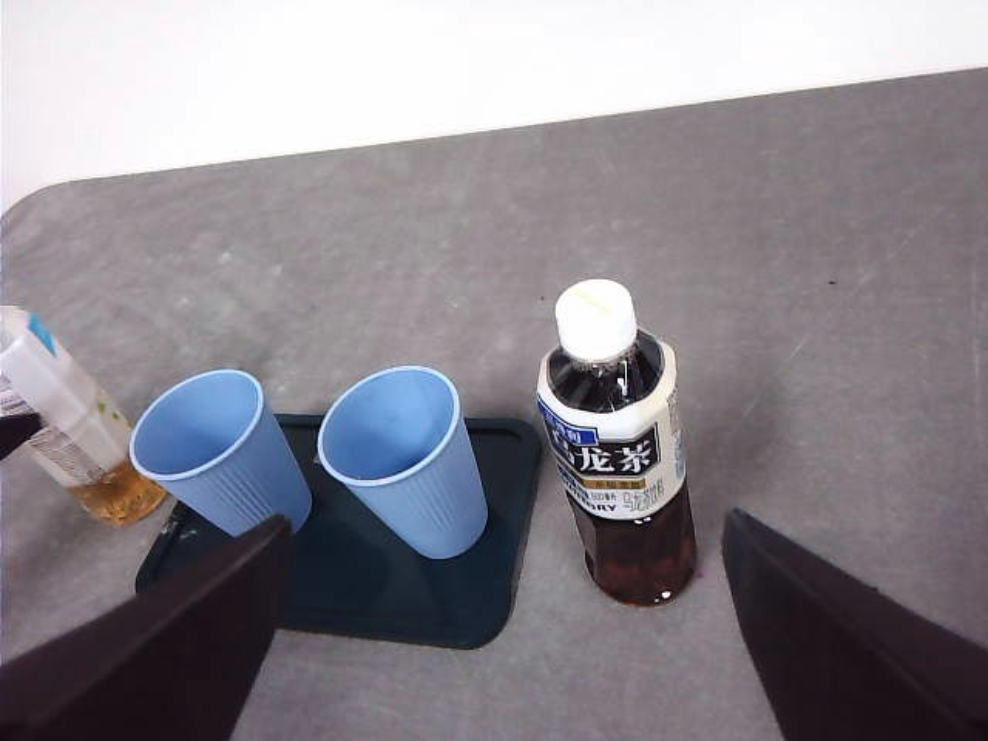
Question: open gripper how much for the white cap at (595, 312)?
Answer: 3.0 centimeters

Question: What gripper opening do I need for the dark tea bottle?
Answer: 5.6 centimeters

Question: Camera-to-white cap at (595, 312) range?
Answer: 26.5 centimeters

